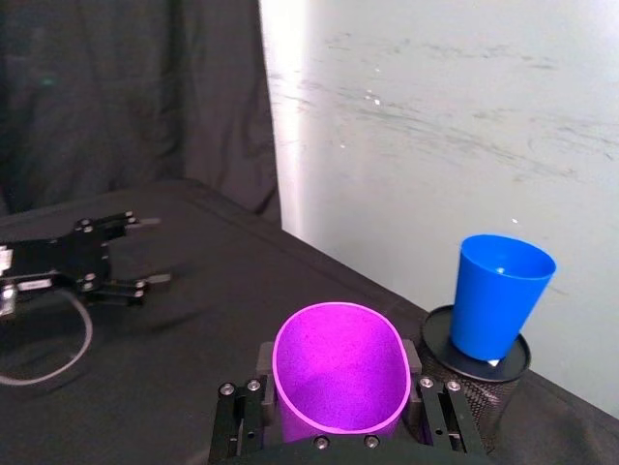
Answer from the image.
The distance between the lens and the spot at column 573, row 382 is 64 cm.
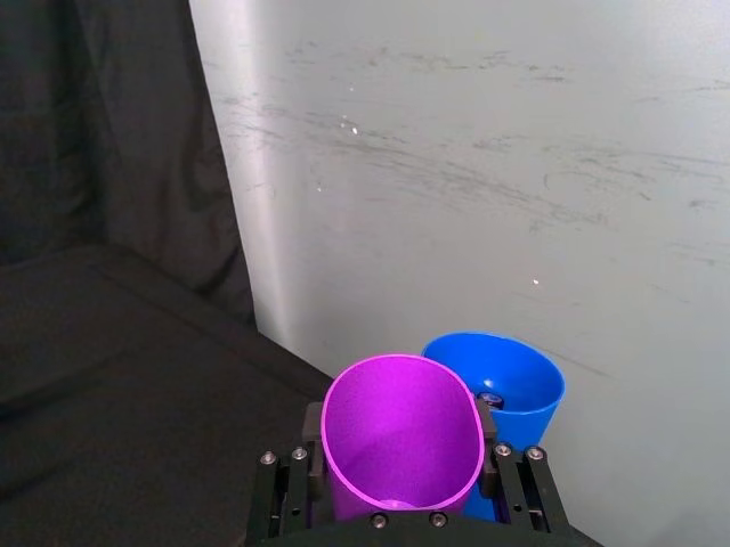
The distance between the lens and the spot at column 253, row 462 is 37 cm.
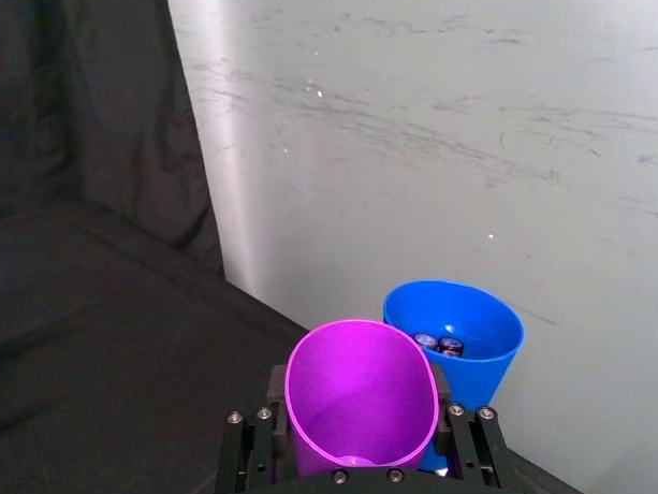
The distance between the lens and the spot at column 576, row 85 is 44 cm.
